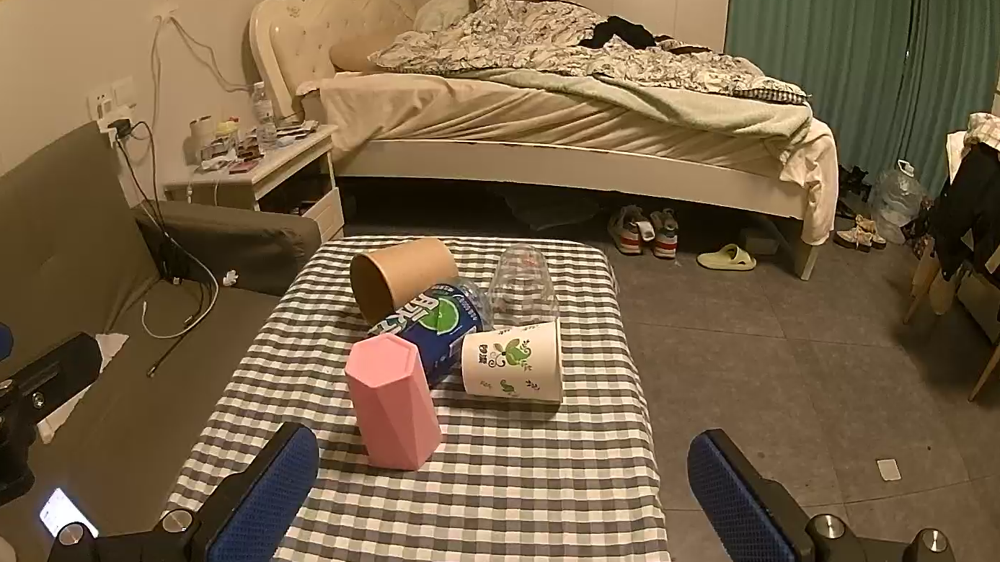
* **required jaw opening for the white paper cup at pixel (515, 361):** 0.056m
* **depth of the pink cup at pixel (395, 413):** 0.288m
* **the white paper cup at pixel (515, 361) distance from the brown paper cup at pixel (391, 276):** 0.145m
